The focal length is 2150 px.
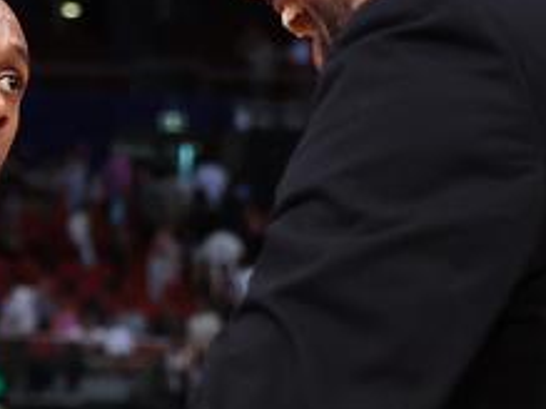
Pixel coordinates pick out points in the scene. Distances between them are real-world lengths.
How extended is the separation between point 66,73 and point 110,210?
8.19 ft

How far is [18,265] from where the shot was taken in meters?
16.9

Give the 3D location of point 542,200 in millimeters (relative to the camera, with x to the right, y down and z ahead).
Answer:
(195, -3, 1580)

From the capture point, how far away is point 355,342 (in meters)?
1.54

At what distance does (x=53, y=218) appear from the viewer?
18570 millimetres

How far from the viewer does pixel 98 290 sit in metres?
16.6

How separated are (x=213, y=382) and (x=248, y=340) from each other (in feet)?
0.13

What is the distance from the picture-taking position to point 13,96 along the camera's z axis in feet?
8.44

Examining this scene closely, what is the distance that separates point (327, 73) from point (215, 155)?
18.1m

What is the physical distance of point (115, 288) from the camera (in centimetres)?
1711

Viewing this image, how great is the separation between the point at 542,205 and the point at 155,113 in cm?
1895

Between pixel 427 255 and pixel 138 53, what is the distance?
21.3 meters

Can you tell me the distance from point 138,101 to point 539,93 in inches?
749

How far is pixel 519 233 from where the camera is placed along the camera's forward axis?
156cm

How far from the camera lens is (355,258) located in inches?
60.6

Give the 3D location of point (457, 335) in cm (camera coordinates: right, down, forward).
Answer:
(13, 9, 155)

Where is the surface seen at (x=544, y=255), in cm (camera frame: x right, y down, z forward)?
(20, 4, 161)

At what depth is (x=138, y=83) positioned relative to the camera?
20865 mm
